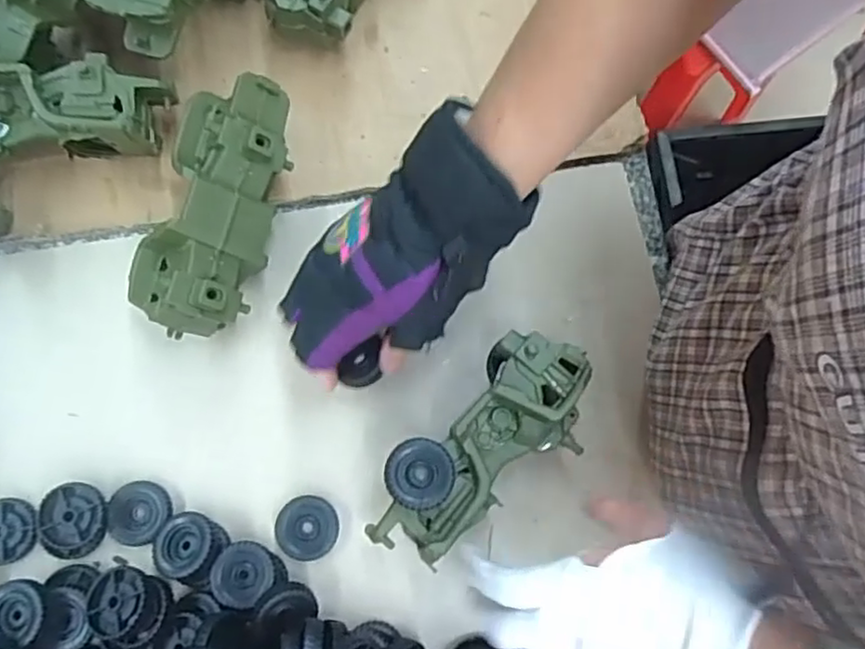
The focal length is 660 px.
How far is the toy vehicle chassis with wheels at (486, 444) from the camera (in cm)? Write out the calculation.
Edge pixels: (580, 349), (386, 548)
True span ≈ 19.4 cm
Span in the image = sqrt((580 - 386)^2 + (548 - 349)^2) = 278 px
Distance from the camera = focal length * true span / span in the image = 660 * 19.4 / 278 = 46.1 cm
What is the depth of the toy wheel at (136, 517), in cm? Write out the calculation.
Edge pixels: (107, 513), (173, 513)
True span ≈ 4.8 cm
Span in the image = 173 - 107 = 66 px
Distance from the camera = focal length * true span / span in the image = 660 * 4.8 / 66 = 48.0 cm
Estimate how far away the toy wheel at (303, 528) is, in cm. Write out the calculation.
Edge pixels: (306, 495), (306, 561)
True span ≈ 4.8 cm
Span in the image = 561 - 495 = 66 px
Distance from the camera = focal length * true span / span in the image = 660 * 4.8 / 66 = 48.0 cm
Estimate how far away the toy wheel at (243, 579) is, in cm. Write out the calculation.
Edge pixels: (216, 600), (274, 553)
True span ≈ 5.1 cm
Span in the image = sqrt((274 - 216)^2 + (600 - 553)^2) = 75 px
Distance from the camera = focal length * true span / span in the image = 660 * 5.1 / 75 = 44.9 cm
